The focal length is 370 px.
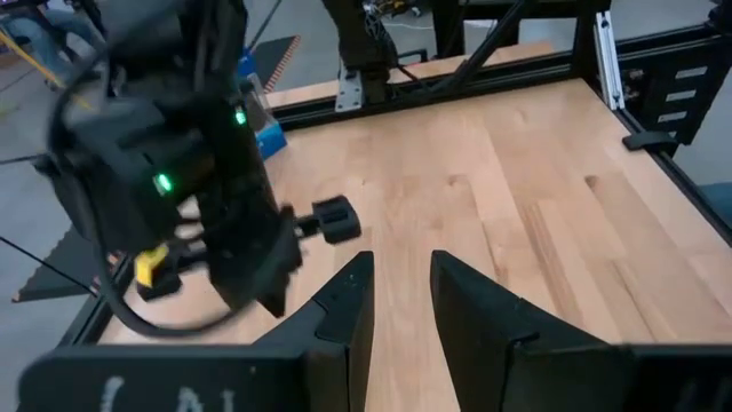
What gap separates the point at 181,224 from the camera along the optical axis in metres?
0.20

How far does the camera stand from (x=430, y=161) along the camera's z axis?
0.56m

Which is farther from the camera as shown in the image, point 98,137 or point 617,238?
point 617,238

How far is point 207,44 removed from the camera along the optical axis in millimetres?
210

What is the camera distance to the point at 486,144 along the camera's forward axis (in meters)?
0.56

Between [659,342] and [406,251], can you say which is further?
[406,251]

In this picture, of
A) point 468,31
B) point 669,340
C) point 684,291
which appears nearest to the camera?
point 669,340

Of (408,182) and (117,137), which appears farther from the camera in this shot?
(408,182)

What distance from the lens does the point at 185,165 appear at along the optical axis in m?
0.20

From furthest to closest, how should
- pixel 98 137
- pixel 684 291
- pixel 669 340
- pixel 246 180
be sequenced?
pixel 684 291 > pixel 669 340 > pixel 246 180 > pixel 98 137

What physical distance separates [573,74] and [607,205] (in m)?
0.31

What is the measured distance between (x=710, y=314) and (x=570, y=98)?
1.275 feet

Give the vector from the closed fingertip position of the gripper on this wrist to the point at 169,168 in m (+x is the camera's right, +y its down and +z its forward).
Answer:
(-0.112, -0.040, 0.079)

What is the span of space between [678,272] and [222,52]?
44.6cm

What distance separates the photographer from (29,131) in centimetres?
319.7

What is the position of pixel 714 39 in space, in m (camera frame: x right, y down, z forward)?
(0.565, -0.278, 0.602)

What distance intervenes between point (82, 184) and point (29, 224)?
2822mm

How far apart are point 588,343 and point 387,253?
40.1 cm

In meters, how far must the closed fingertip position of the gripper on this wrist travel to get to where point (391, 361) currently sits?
0.28

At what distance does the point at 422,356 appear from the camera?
1.177ft

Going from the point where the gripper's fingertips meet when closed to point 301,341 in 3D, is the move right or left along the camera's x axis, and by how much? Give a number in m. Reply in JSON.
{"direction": "left", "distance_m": 0.021}

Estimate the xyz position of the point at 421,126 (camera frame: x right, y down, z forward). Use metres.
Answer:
(0.091, -0.143, 0.637)

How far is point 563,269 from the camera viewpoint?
391mm

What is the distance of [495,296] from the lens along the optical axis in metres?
0.07

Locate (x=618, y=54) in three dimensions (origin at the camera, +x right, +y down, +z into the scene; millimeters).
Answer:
(439, -273, 645)

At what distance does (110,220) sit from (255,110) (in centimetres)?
47.7

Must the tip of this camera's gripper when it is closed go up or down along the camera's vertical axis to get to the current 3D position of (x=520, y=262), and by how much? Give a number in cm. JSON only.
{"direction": "down", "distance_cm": 3.9}
